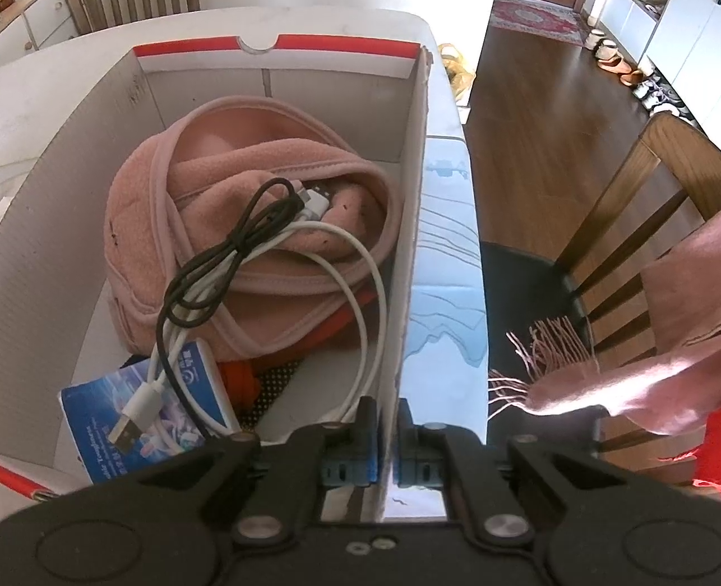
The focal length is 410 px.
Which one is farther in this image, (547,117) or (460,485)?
(547,117)

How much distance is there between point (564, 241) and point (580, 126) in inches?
28.06

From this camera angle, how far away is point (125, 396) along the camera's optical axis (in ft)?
0.489

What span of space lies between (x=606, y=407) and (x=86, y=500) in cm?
57.2

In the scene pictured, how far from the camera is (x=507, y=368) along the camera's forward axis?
0.585 meters

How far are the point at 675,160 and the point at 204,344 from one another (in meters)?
0.540

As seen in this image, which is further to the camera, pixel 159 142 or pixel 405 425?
pixel 159 142

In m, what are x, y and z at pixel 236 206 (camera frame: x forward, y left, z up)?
(0.179, 0.055, 0.038)

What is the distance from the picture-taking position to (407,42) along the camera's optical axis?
0.230 meters

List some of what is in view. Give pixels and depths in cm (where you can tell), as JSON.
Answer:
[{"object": "blue packet", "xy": [95, 424], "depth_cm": 14.3}, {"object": "black cable", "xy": [226, 263]}, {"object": "pink fleece", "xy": [216, 209], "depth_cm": 17.6}, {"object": "white cable", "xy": [363, 319]}]

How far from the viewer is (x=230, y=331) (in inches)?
6.95

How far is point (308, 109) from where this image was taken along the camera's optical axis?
0.279m

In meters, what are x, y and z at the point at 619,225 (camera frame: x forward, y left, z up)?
(1.258, -0.898, 0.247)

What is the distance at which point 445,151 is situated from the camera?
32.9 centimetres

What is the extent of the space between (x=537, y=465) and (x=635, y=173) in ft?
1.840

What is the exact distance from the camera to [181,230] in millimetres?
172

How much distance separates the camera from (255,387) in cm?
20.1

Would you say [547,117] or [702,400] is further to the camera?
[547,117]
